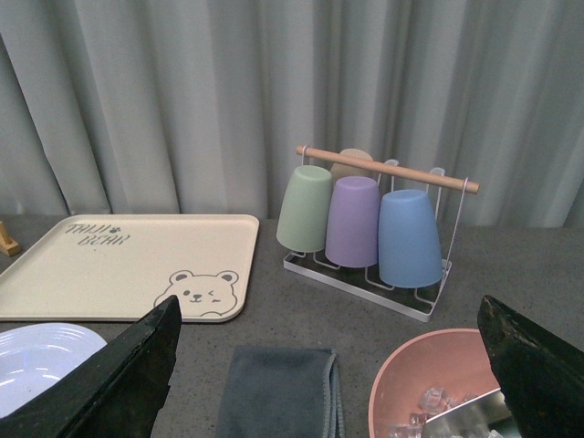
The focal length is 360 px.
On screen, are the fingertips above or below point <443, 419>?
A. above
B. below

A

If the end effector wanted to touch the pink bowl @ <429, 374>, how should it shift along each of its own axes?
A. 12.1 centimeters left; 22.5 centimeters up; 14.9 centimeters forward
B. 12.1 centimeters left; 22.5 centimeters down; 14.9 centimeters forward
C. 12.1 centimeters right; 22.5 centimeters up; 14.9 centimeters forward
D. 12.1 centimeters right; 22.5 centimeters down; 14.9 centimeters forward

D

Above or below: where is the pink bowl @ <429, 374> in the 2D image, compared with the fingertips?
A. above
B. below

B

